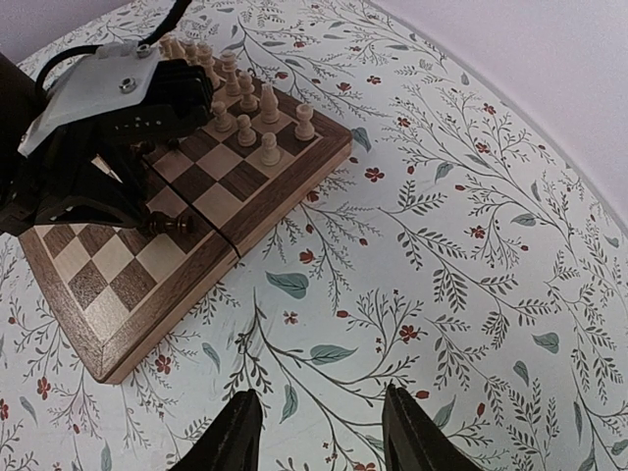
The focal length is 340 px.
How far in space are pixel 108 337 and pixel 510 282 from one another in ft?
1.05

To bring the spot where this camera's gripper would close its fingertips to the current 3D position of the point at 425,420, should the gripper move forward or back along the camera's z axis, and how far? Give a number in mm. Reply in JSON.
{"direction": "back", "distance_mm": 22}

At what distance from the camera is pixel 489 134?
330 millimetres

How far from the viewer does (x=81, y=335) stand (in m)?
0.20

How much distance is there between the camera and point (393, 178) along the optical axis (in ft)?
0.97

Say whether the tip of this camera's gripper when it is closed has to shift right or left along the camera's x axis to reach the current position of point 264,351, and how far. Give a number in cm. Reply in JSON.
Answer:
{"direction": "left", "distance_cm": 3.7}

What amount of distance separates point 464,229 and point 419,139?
0.10 m

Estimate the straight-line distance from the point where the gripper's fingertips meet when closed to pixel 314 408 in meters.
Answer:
0.13

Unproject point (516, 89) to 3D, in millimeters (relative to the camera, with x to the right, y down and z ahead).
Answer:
(272, -194, 368)

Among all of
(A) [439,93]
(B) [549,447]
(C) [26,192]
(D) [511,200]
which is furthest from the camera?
(A) [439,93]

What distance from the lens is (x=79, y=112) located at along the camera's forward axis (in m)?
0.12

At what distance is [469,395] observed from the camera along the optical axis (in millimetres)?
211

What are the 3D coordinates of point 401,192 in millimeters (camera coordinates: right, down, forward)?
(77, -36, 289)

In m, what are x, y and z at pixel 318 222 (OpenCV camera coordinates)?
(0.002, -0.009, 0.273)

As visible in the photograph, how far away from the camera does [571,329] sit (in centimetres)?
23.2

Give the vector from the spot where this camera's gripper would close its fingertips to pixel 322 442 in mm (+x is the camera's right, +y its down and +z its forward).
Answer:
(3, 89, 104)

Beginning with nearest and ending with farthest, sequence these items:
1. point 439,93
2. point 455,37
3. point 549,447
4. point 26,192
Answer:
1. point 26,192
2. point 549,447
3. point 439,93
4. point 455,37

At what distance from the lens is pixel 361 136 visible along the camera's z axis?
1.041ft

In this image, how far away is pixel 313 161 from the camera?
270 mm

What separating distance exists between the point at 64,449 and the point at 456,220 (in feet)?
1.27

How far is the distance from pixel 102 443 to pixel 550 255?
418mm

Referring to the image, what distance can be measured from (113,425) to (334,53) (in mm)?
455

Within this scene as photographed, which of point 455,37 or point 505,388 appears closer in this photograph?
point 505,388

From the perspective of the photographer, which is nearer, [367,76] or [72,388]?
[72,388]

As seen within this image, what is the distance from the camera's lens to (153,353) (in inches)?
8.63

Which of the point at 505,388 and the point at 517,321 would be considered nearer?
the point at 505,388

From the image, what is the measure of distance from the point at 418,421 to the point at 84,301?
0.24 metres
